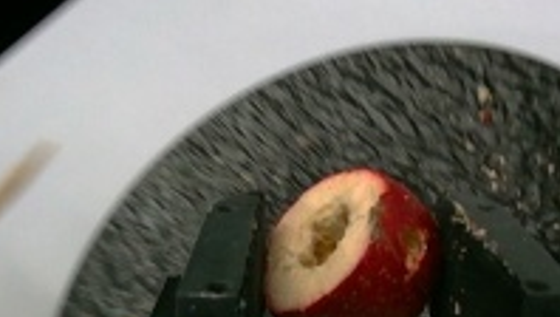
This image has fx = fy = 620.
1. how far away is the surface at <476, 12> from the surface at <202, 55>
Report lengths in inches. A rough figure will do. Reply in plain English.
Measured point to point, the surface at <202, 55> and the surface at <476, 12> are 6 inches apart.
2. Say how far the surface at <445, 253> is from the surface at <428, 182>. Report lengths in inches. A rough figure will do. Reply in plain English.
The actual distance between the surface at <445, 253> and the surface at <428, 182> is close to 5 inches.
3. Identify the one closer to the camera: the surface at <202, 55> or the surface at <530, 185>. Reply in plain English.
Of the surface at <202, 55> and the surface at <530, 185>, the camera is closer to the surface at <530, 185>.
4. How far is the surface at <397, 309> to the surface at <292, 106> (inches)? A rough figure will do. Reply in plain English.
The vector from the surface at <397, 309> to the surface at <292, 106> has a length of 7 inches.
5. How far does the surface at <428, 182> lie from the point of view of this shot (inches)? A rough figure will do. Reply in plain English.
In camera coordinates, the surface at <428, 182> has a depth of 8 inches.
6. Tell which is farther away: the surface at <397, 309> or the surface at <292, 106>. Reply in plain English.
Between the surface at <292, 106> and the surface at <397, 309>, the one that lies farther from the camera is the surface at <292, 106>.
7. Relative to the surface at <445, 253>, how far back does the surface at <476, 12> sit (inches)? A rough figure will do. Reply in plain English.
Measured from the camera, the surface at <476, 12> sits behind the surface at <445, 253> by 7 inches.
